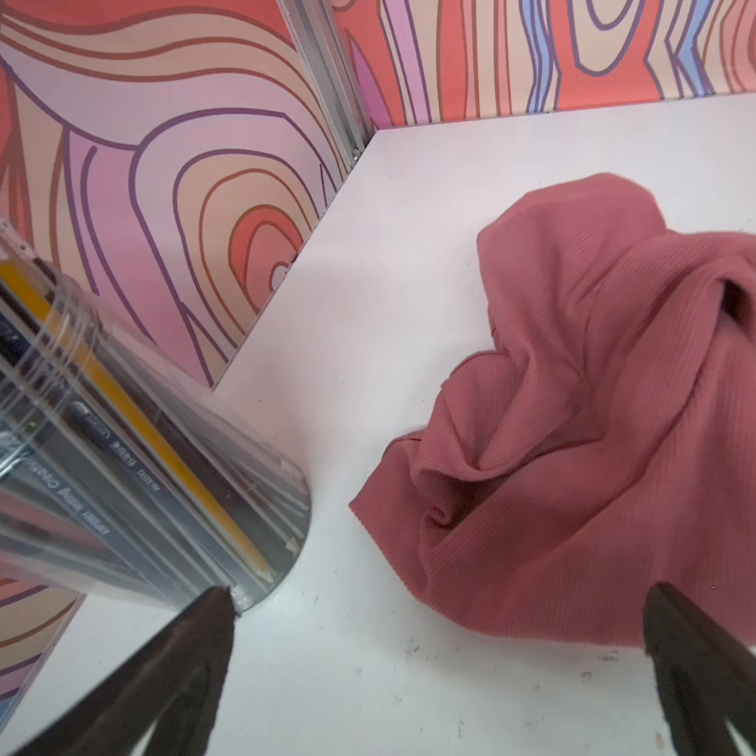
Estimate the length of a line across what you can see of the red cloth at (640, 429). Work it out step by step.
Real span ≈ 13.9 cm
Edge pixels: (551, 638), (726, 232)
Span in the image = √((726 - 551)² + (638 - 232)²) = 442 px
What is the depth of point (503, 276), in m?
0.191
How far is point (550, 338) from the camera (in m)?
0.179
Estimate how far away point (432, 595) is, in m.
0.168
